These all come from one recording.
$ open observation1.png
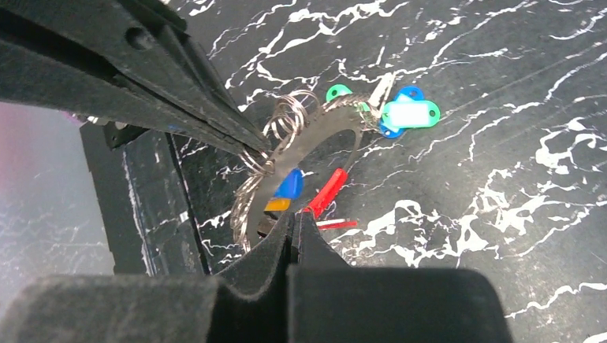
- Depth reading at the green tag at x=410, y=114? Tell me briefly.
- The depth of the green tag at x=410, y=114 is 26.8 centimeters.
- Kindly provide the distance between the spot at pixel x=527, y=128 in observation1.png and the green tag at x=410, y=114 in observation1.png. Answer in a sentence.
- The segment joining the spot at pixel x=527, y=128 in observation1.png and the green tag at x=410, y=114 in observation1.png has a length of 8.9 centimeters.
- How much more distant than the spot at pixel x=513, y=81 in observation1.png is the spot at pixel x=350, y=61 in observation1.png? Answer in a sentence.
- The spot at pixel x=350, y=61 in observation1.png sits deeper in the scene than the spot at pixel x=513, y=81 in observation1.png, by 5.4 centimeters.
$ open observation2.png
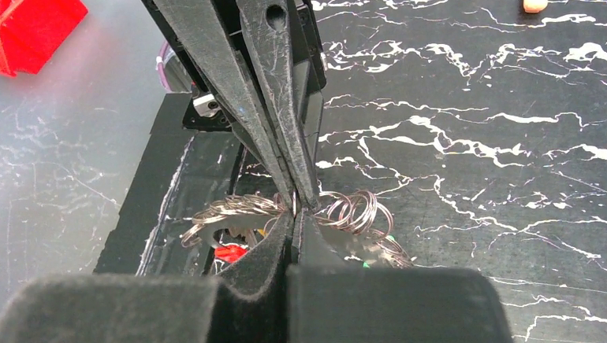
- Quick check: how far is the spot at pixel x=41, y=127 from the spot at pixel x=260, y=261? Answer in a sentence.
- The vector from the spot at pixel x=41, y=127 to the spot at pixel x=260, y=261 has a length of 52.7 centimeters.
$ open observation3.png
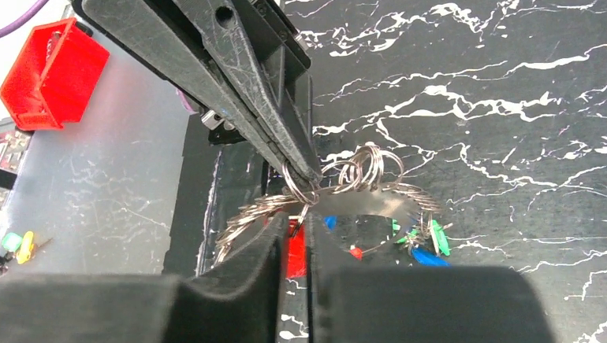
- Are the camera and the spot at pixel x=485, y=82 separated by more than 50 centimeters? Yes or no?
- no
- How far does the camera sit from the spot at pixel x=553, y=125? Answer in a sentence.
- Judging by eye, the spot at pixel x=553, y=125 is 28.4 centimeters from the camera.
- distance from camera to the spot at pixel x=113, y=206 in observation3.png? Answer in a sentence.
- The camera depth at the spot at pixel x=113, y=206 in observation3.png is 47.1 centimeters.
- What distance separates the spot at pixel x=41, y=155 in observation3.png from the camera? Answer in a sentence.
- In camera coordinates, the spot at pixel x=41, y=155 in observation3.png has a depth of 60.2 centimeters.
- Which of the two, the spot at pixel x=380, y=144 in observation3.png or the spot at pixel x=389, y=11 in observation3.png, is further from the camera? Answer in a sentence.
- Checking the spot at pixel x=380, y=144 in observation3.png against the spot at pixel x=389, y=11 in observation3.png, the farther from the camera turns out to be the spot at pixel x=389, y=11 in observation3.png.
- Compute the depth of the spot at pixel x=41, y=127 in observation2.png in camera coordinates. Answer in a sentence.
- Along the camera's viewing axis, the spot at pixel x=41, y=127 in observation2.png is 47.6 centimeters out.
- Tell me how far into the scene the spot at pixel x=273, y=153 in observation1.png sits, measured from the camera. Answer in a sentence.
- The estimated depth of the spot at pixel x=273, y=153 in observation1.png from the camera is 18.9 centimeters.
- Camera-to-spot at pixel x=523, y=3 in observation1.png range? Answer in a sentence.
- Measured from the camera, the spot at pixel x=523, y=3 in observation1.png is 26.5 centimeters away.
